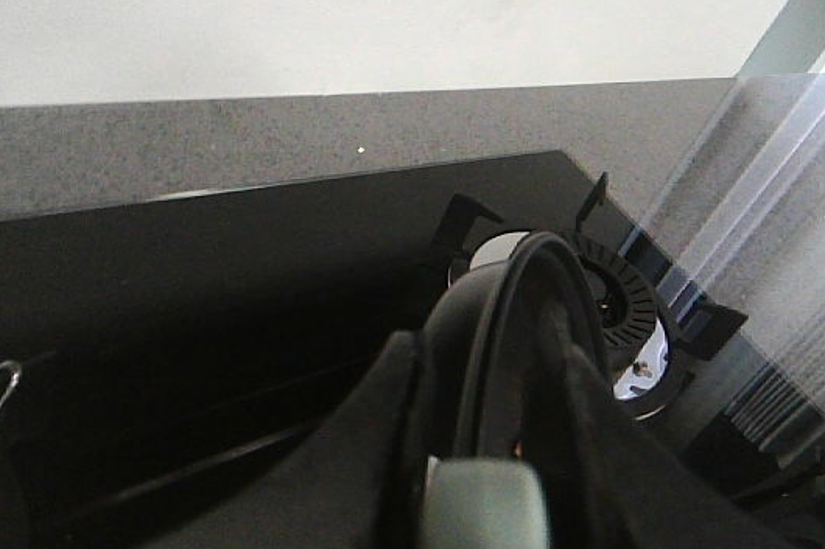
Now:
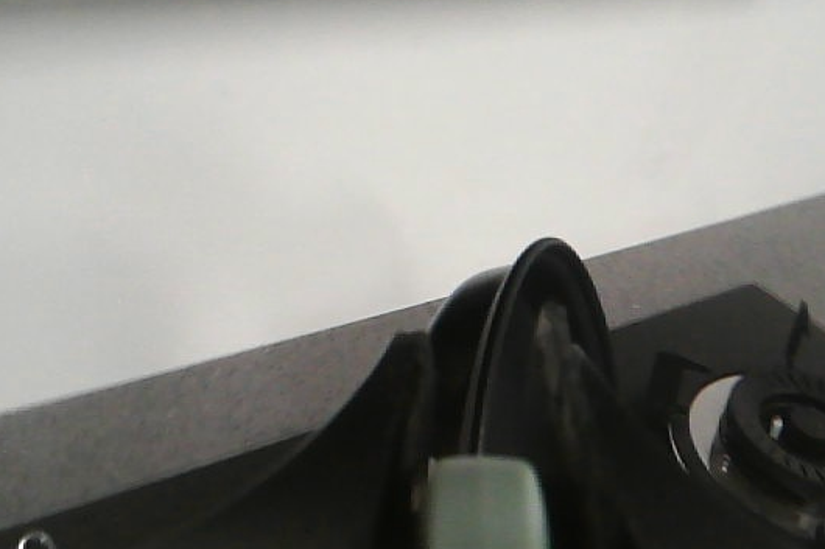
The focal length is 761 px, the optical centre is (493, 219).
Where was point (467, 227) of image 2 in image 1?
[277, 23]
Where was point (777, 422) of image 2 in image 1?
hidden
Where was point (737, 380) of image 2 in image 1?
[526, 233]
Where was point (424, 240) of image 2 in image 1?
[222, 24]
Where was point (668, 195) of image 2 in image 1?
[500, 44]
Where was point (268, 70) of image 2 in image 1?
out of view
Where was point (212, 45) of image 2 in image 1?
out of view
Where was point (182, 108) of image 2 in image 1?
out of view
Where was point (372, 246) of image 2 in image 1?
[157, 15]
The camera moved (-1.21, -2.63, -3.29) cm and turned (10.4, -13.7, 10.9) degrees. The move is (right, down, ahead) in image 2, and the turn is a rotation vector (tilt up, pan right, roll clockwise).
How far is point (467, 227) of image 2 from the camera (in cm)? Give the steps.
Match in image 1: (277, 23)
Lens distortion: small
Without the rotation = (277, 23) rotated by (-10.4, 13.7, -10.9) degrees = (449, 194)
Shift in y = 194 - 227 = -33 px
Pixels from centre = 194 - 219 = -25 px
Depth = (focal length * move down - pixels from centre * move ahead) / shift = (761 * (-2.63) - (-25) * (-3.29)) / (-33) = (-2001.43 - 82.25) / (-33) = -2083.68 / (-33) = 63.1 cm
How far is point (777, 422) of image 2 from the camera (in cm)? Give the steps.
Match in image 1: hidden, so can't triangulate
Estimated depth: about 52.4 cm
